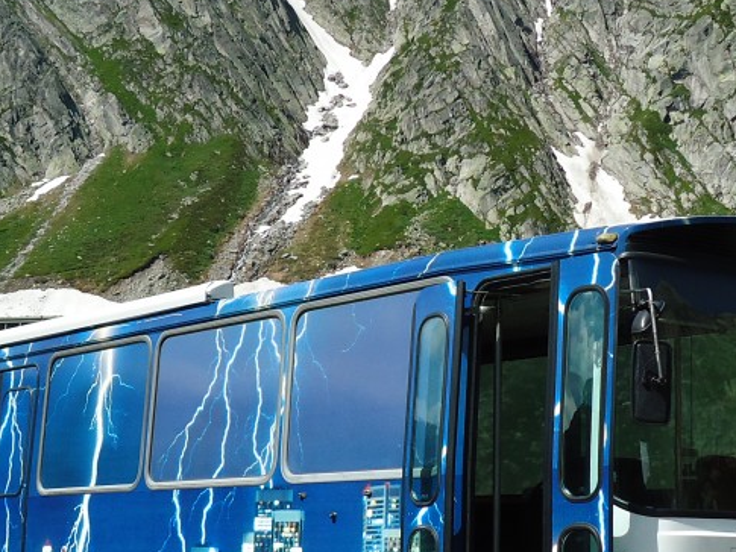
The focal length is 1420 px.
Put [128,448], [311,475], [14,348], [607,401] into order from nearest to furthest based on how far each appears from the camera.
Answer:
[607,401], [311,475], [128,448], [14,348]

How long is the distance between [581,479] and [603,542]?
44 centimetres

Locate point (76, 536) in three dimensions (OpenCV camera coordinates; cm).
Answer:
(-300, 269, 1478)

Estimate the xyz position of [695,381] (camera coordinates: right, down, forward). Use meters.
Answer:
(2.21, 0.71, 9.50)

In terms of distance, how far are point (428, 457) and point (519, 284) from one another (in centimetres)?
142

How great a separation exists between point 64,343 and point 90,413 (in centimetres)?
114

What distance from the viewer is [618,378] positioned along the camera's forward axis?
9.29m

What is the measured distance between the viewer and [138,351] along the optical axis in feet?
47.3

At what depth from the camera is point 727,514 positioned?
929 centimetres

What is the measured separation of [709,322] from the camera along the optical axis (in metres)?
9.74

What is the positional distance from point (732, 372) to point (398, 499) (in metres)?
2.61

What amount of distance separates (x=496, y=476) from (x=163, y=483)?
4602 mm

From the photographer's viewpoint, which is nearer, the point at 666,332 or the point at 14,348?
the point at 666,332

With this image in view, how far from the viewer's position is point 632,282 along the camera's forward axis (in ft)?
31.1

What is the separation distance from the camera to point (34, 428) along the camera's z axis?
52.5 ft

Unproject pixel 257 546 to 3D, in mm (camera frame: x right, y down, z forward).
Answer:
(-934, 2298, 12062)

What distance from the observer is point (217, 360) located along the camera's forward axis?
43.2ft

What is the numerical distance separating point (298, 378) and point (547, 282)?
2.87 m

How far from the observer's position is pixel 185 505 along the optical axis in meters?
13.1

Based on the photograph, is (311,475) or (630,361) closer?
(630,361)

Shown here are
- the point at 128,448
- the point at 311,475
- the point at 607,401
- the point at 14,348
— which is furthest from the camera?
the point at 14,348

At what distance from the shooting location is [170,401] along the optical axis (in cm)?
1369

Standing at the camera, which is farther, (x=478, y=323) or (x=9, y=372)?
(x=9, y=372)
